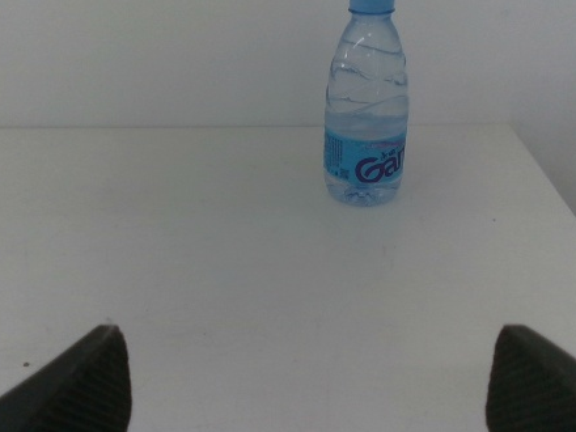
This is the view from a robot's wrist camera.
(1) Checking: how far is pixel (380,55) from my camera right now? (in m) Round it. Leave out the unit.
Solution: 0.43
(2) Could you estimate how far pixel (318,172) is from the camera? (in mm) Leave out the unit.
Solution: 541
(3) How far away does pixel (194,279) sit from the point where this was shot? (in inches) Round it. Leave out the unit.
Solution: 16
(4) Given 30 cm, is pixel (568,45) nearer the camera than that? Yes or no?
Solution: no
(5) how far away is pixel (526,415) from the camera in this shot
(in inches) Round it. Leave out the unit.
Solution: 4
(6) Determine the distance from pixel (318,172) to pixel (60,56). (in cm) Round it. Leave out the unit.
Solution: 29
